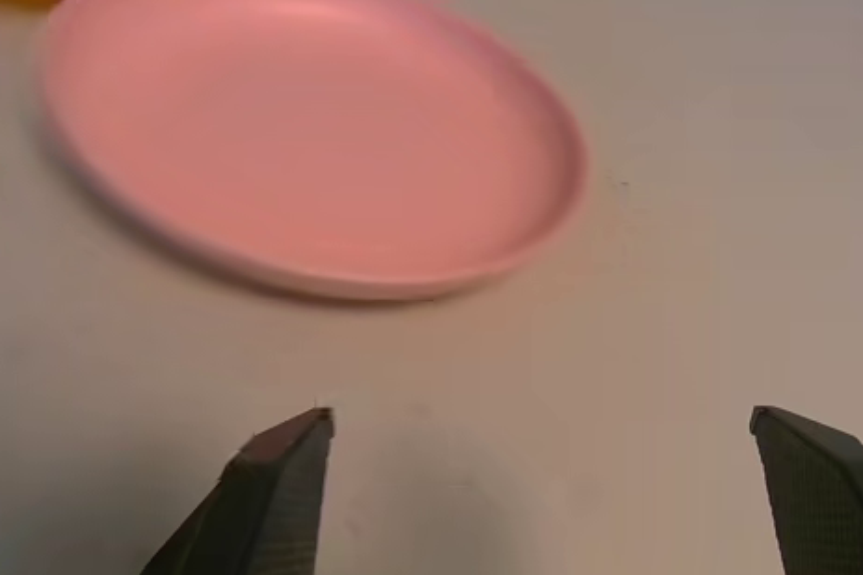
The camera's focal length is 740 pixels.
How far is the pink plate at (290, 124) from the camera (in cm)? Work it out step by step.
Actual size ≈ 19.5 cm
Opposite edges: (40, 83), (585, 174)
Size in the image = √((585 - 40)² + (174 - 83)²) = 553 px
Distance from the camera = focal length × actual size / size in the image = 740 × 19.5 / 553 = 26.1 cm
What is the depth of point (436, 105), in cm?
32.4
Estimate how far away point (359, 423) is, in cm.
22.0
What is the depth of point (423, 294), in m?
0.241
